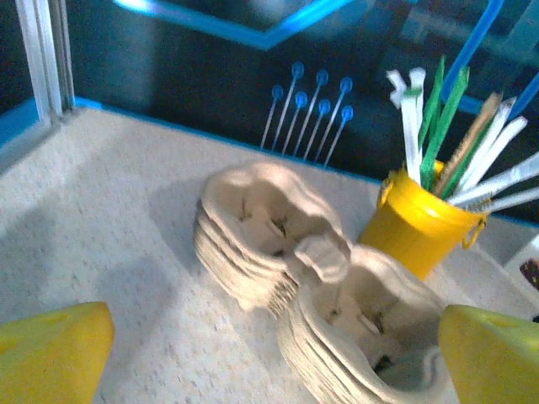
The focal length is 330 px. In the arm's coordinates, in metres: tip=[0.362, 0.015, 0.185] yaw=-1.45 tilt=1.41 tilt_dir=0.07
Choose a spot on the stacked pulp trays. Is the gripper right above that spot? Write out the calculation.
Stacked pulp trays: at (253, 219)
Spot straight below the gripper: below the picture
Offset right in the picture ≈ 0.013 m
Offset up in the picture ≈ 0.178 m
Picture right, in the arm's axes = (cos(yaw), sin(yaw)) = (cos(-1.45), sin(-1.45)) = (0.121, -0.993)
Picture up, in the arm's axes = (-sin(yaw), cos(yaw)) = (0.993, 0.121)
Move = offset right · picture right + offset up · picture up = 0.013 · (0.121, -0.993) + 0.178 · (0.993, 0.121) = (0.178, 0.009) m
Target = tip + move = (0.362, 0.015) + (0.178, 0.009) = (0.540, 0.024) m
Distance to move = √(0.178² + 0.009²) = 0.178 m
Lined up (within 0.02 m)? 0.178 ≥ 0.02, so no
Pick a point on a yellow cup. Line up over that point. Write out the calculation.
Yellow cup: at (417, 236)
Spot straight below the gripper: below the picture
Offset right in the picture ≈ 0.178 m
Offset up in the picture ≈ 0.191 m
Picture right, in the arm's axes = (cos(yaw), sin(yaw)) = (cos(-1.45), sin(-1.45)) = (0.121, -0.993)
Picture up, in the arm's axes = (-sin(yaw), cos(yaw)) = (0.993, 0.121)
Move = offset right · picture right + offset up · picture up = 0.178 · (0.121, -0.993) + 0.191 · (0.993, 0.121) = (0.211, -0.154) m
Target = tip + move = (0.362, 0.015) + (0.211, -0.154) = (0.573, -0.139) m
Distance to move = √(0.211² + (-0.154)²) = 0.261 m
Lined up before moving (within 0.02 m)? 0.261 ≥ 0.02, so no
